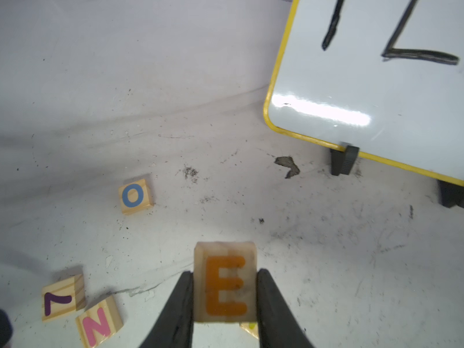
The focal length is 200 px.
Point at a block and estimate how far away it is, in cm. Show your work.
Pixel: (225, 265)
Endpoints: (193, 282), (255, 282)
Apparent span = 255 - 193 = 62 px
True span ≈ 2.8 cm
Distance from the camera = focal length · true span / apparent span = 200 · 2.8 / 62 = 9.0 cm
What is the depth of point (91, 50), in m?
0.286
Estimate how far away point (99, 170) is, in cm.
23.5
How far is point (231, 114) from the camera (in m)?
0.264
